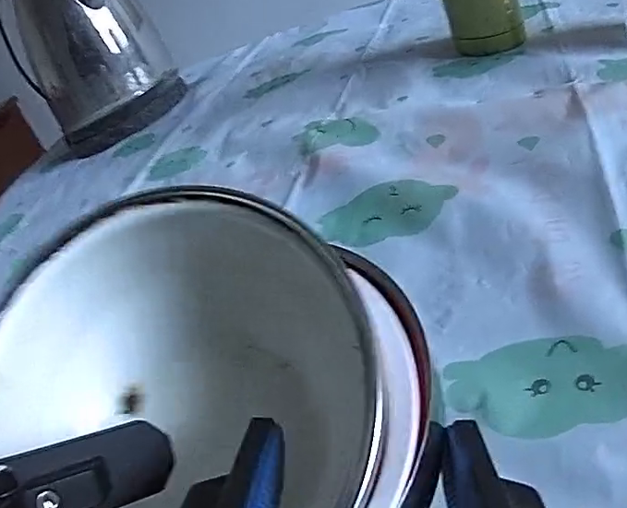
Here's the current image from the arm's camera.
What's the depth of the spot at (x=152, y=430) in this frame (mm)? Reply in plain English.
132mm.

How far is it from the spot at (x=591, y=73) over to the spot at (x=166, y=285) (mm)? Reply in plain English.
Best guess: 296mm.

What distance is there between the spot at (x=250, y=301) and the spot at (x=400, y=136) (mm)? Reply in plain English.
It comes to 222mm.

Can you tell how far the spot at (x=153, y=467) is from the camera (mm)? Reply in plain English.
Its depth is about 130mm.

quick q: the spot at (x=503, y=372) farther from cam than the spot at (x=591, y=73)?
No

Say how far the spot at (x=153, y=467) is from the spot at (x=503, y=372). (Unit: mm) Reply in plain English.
114mm

